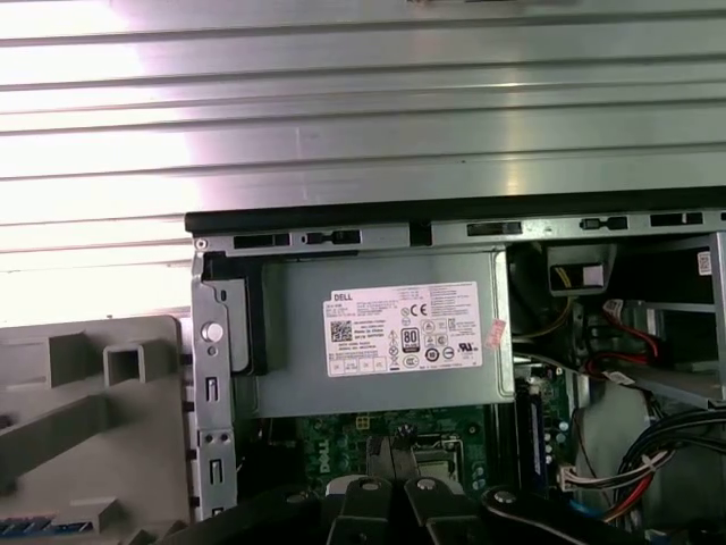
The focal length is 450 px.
Q1. Find the distance between the spot at (572, 288) and the camera. Give it in millimeters. Answer in a sentence.
A1. Its depth is about 233mm.

Q2. Depth check: which is nearer the camera, the spot at (644, 445) or the spot at (329, 51)? Answer in a sentence.
A2. The spot at (644, 445) is closer to the camera.

Q3. how far away is the spot at (618, 114) from the camera in this shot
Give it in millimeters. Tell me briefly.
A3. Somewhere near 390mm.

